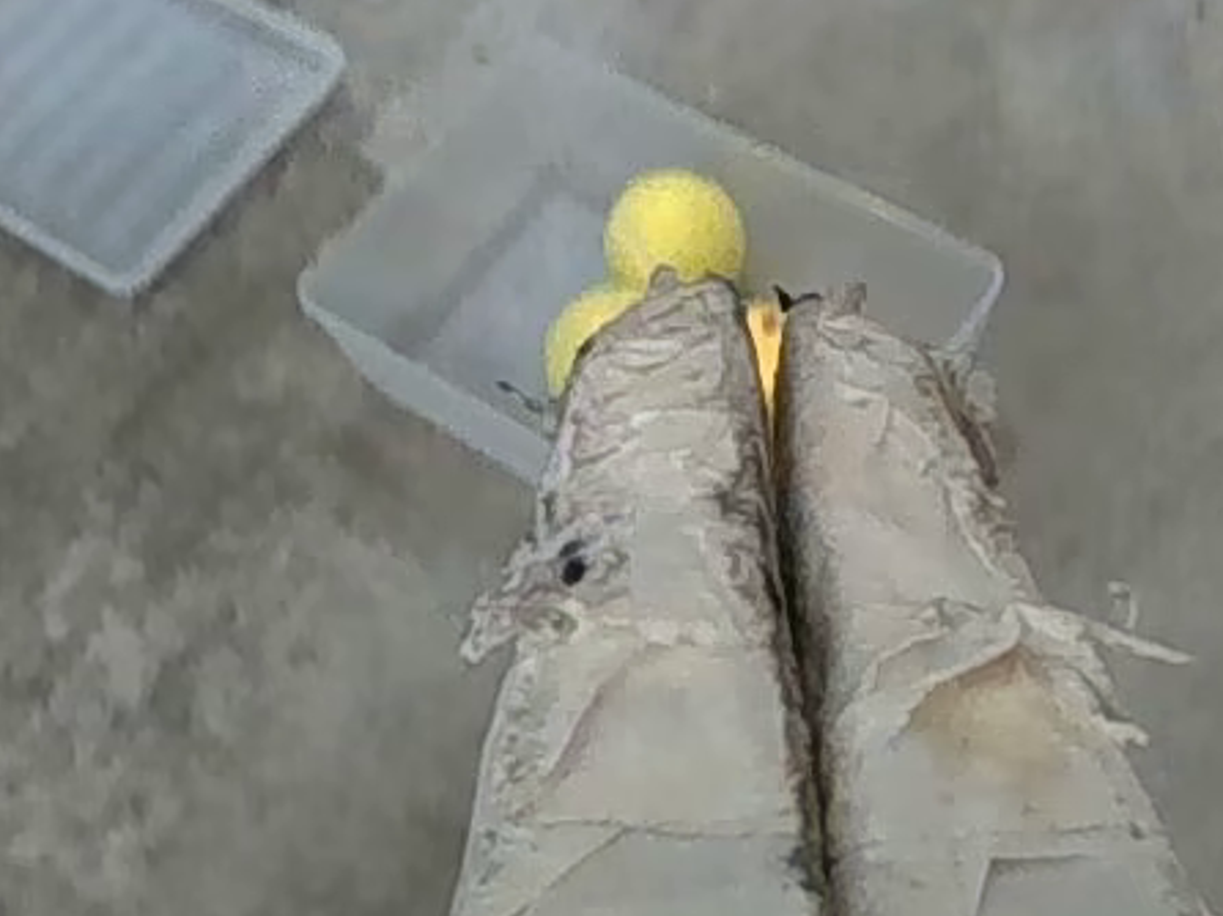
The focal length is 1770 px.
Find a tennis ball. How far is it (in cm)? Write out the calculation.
Location: (670, 231)
Edge pixels: (608, 230), (742, 222)
Size in the image = √((742 - 608)² + (230 - 222)²) = 134 px
Real size ≈ 6.2 cm
Depth = focal length × real size / size in the image = 1770 × 6.2 / 134 = 81.9 cm
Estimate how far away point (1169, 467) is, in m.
0.79
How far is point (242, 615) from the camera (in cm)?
81.5
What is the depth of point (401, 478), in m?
0.84
